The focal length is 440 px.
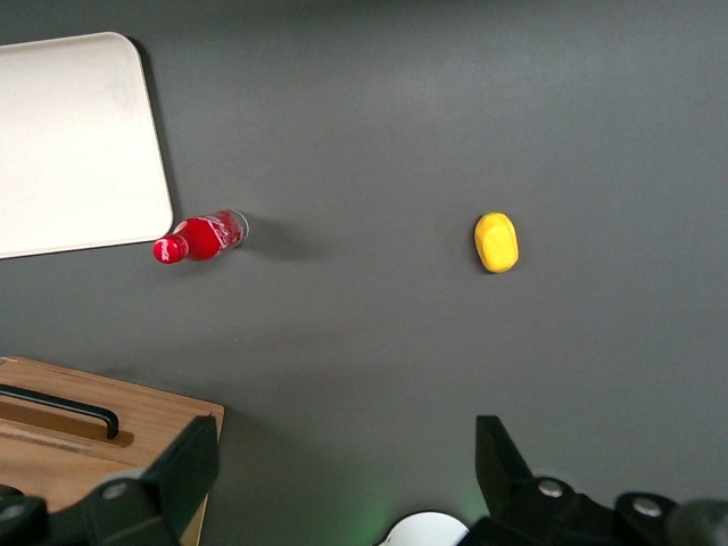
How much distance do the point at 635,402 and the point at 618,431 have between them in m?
0.05

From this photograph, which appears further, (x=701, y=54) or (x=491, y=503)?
(x=701, y=54)

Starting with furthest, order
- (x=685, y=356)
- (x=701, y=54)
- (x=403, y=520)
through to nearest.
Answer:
1. (x=403, y=520)
2. (x=685, y=356)
3. (x=701, y=54)

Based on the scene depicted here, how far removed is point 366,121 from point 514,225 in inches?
9.69

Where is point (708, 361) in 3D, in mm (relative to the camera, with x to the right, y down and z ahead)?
(503, 130, 644)

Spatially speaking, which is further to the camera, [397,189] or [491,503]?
[397,189]

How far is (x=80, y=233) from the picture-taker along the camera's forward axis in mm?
615

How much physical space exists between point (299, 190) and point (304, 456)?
411 mm

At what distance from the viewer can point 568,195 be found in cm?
59.4

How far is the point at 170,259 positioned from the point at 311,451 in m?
0.40

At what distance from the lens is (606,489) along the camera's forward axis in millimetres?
694

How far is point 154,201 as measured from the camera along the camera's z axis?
1.981 feet

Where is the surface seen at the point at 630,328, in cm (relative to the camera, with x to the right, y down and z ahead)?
(38.1, 8.0, 63.4)

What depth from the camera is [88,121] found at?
582 mm

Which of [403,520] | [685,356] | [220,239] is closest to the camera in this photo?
[220,239]

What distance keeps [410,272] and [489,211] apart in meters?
0.14

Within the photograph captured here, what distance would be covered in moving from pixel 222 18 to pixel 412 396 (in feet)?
1.90

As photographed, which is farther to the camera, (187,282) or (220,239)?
(187,282)

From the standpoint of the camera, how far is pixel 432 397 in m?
0.66

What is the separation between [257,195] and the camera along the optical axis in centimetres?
60.0

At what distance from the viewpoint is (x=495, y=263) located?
1.890 feet

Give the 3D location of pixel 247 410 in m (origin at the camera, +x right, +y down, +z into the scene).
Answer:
(-0.187, 0.209, 0.670)

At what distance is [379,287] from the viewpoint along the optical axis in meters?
0.62
